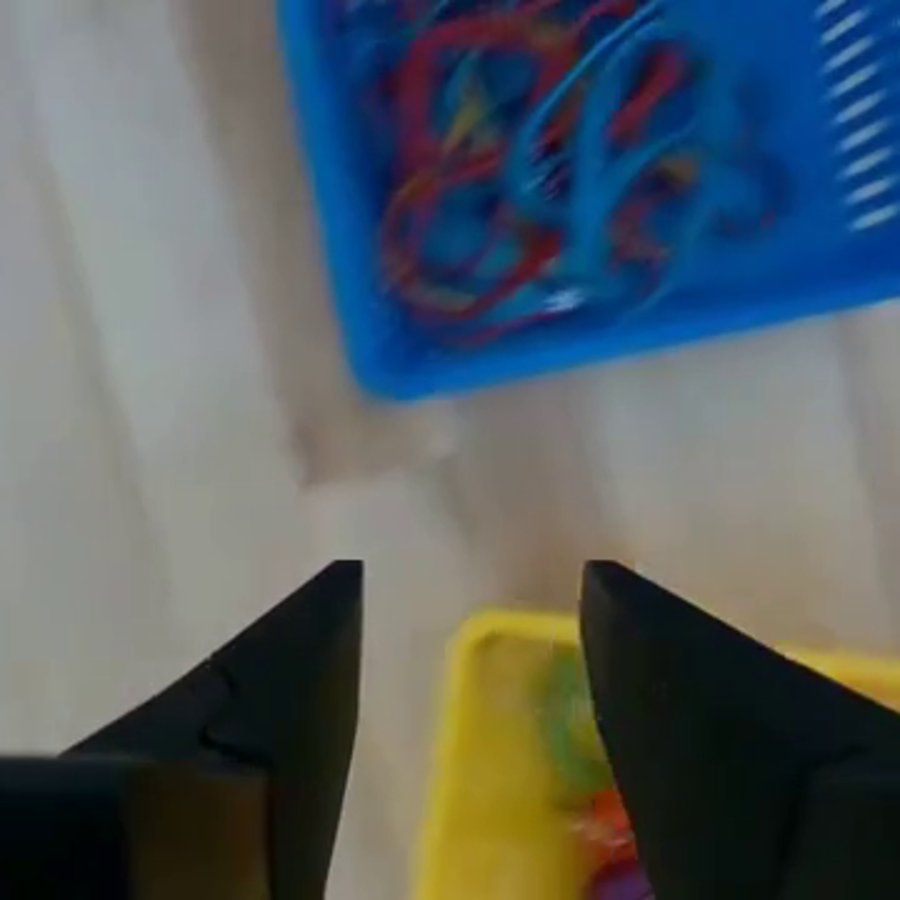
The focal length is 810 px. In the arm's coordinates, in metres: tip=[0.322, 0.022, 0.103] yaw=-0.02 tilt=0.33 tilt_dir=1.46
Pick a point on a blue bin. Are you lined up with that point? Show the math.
Blue bin: at (671, 173)
Where the gripper would land: (422, 510)
Gap right in the picture ≈ 0.064 m
Gap up in the picture ≈ 0.090 m
Picture right, in the arm's axes = (cos(yaw), sin(yaw)) = (cos(-0.02), sin(-0.02)) = (1.000, -0.020)
Picture up, in the arm's axes = (-sin(yaw), cos(yaw)) = (0.020, 1.000)
Move = gap right × picture right + gap up × picture up = 0.064 × (1.000, -0.020) + 0.090 × (0.020, 1.000) = (0.066, 0.089) m
Goal = tip + move = (0.322, 0.022) + (0.066, 0.089) = (0.388, 0.111) m
Distance to move = √(0.066² + 0.089²) = 0.111 m
Lined up (within 0.02 m)? 0.111 ≥ 0.02, so no
